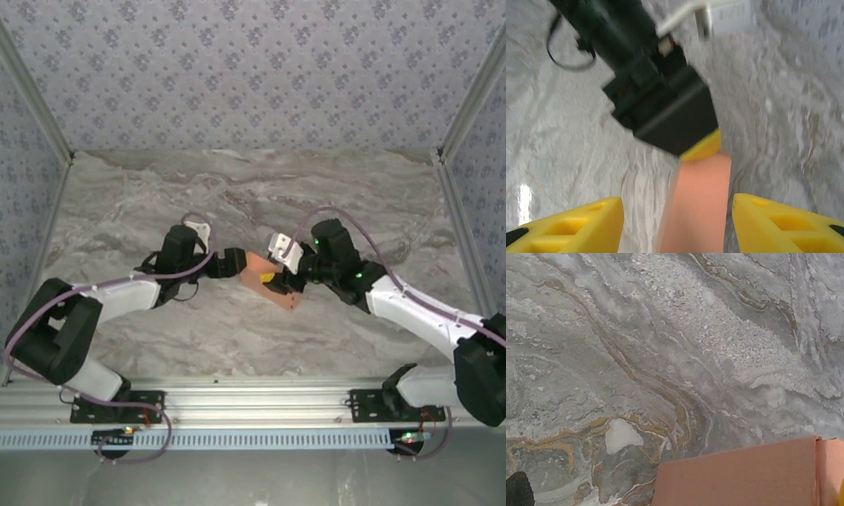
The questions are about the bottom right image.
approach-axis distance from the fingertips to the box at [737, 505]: 15 mm
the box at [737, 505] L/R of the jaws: right
